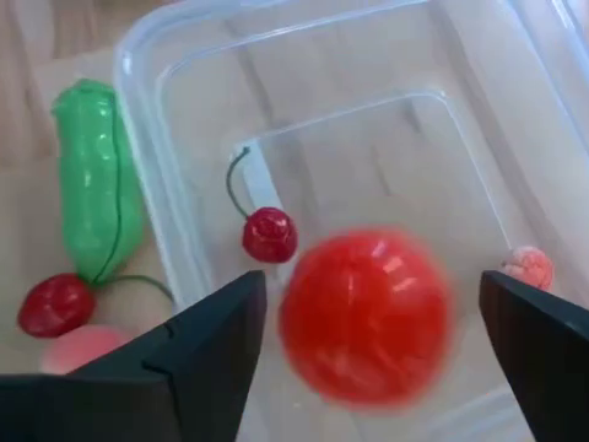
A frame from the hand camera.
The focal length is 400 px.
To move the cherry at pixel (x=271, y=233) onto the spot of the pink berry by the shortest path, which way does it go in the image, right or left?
Right.
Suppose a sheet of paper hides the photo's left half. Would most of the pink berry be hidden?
No.
